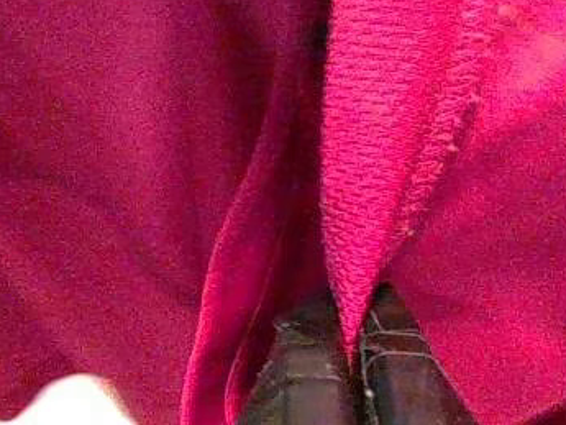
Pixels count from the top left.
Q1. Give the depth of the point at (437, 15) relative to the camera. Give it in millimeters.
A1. Depth: 77 millimeters.

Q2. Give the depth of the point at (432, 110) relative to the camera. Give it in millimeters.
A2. Depth: 82 millimeters.

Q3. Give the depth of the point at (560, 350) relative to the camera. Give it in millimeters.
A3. Depth: 107 millimeters.

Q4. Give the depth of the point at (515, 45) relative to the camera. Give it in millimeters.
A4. Depth: 84 millimeters.

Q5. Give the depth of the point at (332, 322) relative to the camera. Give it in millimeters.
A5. Depth: 82 millimeters.

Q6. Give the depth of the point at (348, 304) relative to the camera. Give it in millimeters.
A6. Depth: 83 millimeters.

